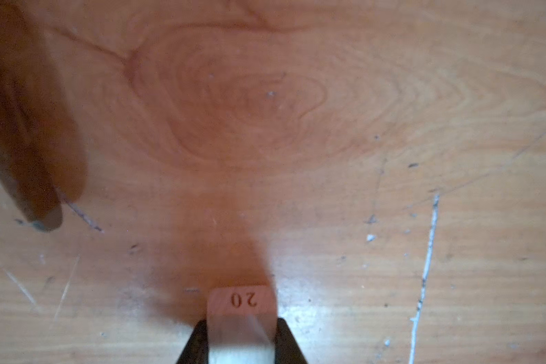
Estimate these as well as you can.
Query: Starting from the current fingertip position, how should the arm move in the gripper frame to reach the pale wood bar seen at [240, 300]? Use a full sentence.
Result: My fingers reach the pale wood bar seen at [240, 300] once I move 0 centimeters to the left, 2 centimeters up and 0 centimeters back.
